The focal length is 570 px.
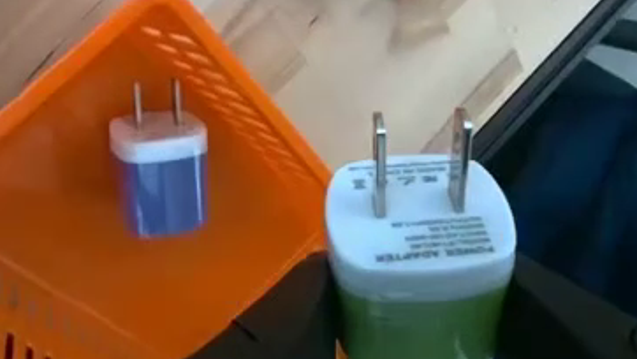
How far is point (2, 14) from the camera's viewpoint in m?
0.18

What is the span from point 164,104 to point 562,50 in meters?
0.21

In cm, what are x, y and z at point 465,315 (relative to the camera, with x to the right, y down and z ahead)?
(2.2, 2.1, 8.5)

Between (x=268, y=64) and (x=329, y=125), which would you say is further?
(x=329, y=125)

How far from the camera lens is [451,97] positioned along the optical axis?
0.891ft

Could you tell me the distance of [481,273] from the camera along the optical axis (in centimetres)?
8.1

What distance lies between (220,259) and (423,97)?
0.383 ft

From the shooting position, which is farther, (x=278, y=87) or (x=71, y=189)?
(x=278, y=87)

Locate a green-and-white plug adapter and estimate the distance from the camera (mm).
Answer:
(419, 278), 80 mm

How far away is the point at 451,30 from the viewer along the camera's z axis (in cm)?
25.6

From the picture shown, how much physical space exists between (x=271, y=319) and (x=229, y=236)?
0.539 feet

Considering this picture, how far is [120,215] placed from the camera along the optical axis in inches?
8.40

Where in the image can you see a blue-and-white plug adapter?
[161, 175]

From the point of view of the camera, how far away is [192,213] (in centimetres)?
19.2

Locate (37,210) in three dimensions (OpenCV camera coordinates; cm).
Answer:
(-9.4, 1.0, 20.0)

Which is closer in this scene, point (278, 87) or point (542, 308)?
point (542, 308)

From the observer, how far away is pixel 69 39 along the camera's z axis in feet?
0.62

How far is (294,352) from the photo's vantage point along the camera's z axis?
67 millimetres

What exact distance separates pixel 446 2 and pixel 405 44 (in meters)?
0.03
